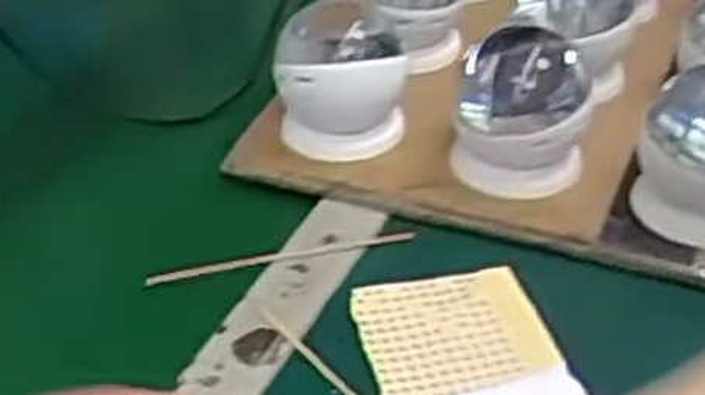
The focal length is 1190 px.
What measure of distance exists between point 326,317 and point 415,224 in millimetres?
94

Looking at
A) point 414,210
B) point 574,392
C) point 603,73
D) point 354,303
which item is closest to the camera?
point 574,392

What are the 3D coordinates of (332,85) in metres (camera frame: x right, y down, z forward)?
(-0.012, -0.064, 0.687)

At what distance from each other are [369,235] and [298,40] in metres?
0.123

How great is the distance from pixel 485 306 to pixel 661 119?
13.0cm

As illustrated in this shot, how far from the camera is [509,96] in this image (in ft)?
2.198

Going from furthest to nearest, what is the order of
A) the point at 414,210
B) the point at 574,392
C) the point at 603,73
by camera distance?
the point at 603,73 > the point at 414,210 > the point at 574,392

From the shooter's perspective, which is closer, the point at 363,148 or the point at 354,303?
the point at 354,303

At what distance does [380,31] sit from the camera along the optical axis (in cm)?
75.5

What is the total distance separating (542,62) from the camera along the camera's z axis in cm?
66.8

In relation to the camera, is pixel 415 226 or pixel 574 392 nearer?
pixel 574 392

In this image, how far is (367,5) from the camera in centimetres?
73.7

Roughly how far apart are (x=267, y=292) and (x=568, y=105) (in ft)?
0.621

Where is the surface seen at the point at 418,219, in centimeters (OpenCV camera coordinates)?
(3.7, 1.3, 67.6)

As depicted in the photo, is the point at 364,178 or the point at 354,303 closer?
the point at 354,303

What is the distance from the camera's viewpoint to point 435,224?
671 mm

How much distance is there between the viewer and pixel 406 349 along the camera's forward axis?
0.589m

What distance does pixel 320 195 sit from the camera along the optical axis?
0.702 meters

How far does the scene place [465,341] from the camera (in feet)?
1.944

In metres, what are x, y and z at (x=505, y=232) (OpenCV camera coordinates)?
(0.084, 0.019, 0.663)

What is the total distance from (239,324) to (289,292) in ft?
0.122

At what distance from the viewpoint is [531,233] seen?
0.659 metres
